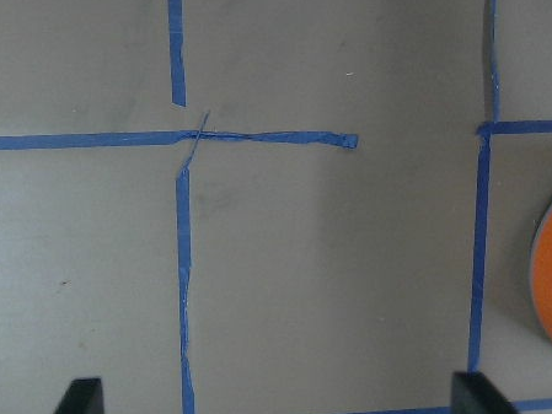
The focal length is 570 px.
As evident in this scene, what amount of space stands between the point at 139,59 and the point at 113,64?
0.02m

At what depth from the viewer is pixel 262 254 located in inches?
17.64

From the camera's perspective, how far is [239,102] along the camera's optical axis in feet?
1.39

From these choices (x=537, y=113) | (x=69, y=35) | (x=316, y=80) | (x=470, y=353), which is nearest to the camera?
(x=69, y=35)

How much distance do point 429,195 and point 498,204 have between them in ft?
0.19

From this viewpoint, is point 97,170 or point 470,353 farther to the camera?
point 470,353

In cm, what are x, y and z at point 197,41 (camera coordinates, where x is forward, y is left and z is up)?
(40.9, 5.7, 12.1)

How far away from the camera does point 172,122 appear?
41.8 cm

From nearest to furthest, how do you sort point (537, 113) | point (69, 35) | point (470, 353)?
point (69, 35) → point (537, 113) → point (470, 353)

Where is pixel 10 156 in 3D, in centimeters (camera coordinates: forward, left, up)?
(40.4, 19.5, 3.7)

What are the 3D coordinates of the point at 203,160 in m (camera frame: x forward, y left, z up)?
(0.427, 0.055, 0.035)

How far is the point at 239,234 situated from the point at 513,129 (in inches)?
9.03

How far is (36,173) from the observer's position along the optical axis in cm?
40.9

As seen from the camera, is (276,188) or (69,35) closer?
(69,35)

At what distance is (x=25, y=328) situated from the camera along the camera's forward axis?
43.0 centimetres

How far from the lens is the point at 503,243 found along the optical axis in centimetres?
47.8

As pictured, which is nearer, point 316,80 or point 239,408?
point 316,80

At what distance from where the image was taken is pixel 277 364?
0.47 m

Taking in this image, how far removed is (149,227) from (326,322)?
6.33 inches

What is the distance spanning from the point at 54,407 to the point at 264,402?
16.8 centimetres

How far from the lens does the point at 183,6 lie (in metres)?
0.40

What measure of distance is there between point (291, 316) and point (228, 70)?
19.9 centimetres

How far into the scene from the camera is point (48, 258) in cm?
42.3
